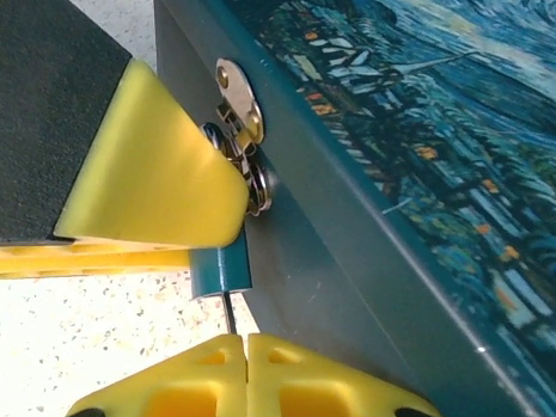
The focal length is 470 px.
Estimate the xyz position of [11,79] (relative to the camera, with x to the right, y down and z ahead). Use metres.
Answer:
(-0.046, -0.022, 0.076)

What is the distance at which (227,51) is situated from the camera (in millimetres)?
97

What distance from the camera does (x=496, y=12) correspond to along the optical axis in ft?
0.374

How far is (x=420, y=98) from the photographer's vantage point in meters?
0.087

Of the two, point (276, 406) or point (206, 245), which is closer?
point (276, 406)

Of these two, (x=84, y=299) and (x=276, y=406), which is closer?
(x=276, y=406)

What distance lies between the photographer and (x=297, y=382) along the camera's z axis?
7.3cm

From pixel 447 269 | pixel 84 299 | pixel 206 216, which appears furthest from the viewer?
pixel 84 299

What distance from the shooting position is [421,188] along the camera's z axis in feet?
0.242

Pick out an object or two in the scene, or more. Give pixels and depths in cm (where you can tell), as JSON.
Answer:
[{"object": "box", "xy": [431, 72], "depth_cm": 9.3}, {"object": "hasp", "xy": [239, 102], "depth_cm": 9.4}, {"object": "key", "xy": [228, 311]}, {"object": "padlock", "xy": [221, 269], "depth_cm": 10.1}]

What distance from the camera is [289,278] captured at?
112mm

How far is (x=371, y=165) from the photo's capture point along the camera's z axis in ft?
0.246

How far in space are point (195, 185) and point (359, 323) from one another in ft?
0.132

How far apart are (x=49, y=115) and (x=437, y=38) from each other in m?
0.080

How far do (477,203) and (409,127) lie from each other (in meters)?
0.018

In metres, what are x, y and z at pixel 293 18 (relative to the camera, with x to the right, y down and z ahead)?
(0.003, -0.041, 0.099)

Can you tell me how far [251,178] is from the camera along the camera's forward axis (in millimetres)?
104

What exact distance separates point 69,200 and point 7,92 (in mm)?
22
